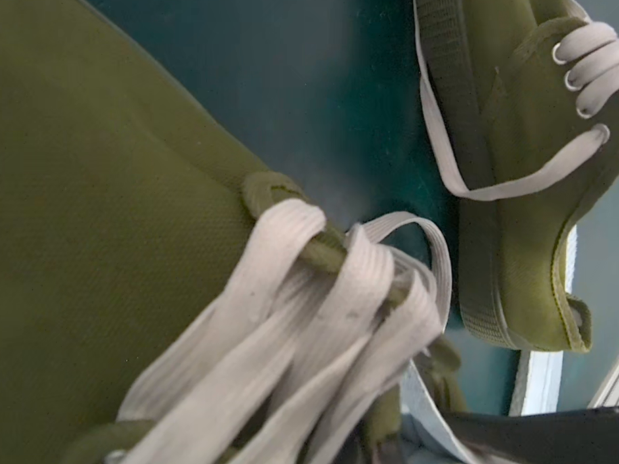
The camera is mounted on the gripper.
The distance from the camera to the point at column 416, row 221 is 22.5 centimeters.
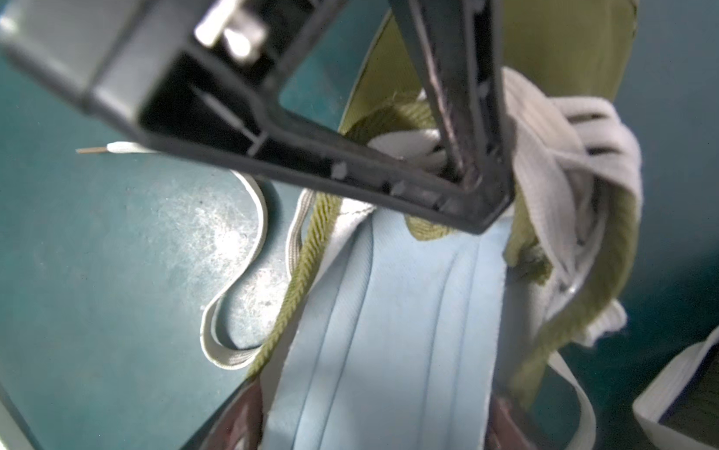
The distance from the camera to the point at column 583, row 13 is 11.5 centimeters.
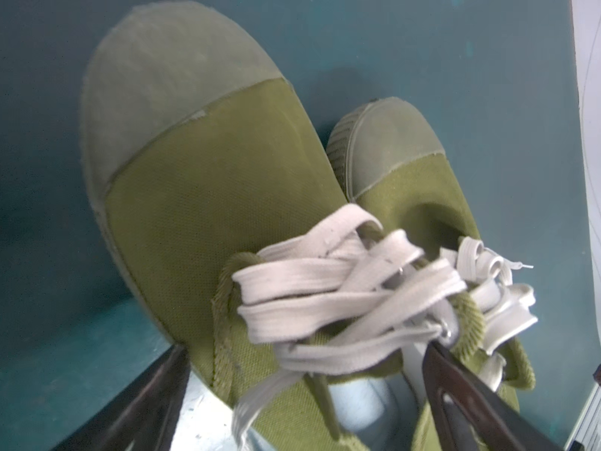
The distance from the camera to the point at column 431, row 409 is 9.0 centimeters.
